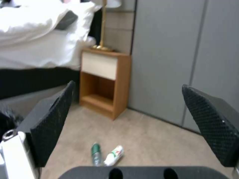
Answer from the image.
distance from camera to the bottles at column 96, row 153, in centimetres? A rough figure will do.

About 61 cm from the camera.

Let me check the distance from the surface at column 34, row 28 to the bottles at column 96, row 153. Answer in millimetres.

Looks like 639 mm.

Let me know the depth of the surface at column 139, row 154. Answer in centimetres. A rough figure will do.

Estimated at 73 cm.

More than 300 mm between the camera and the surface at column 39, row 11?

Yes.

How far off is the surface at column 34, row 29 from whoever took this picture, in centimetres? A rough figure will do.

Around 70 cm.

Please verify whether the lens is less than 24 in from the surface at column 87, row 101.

No.

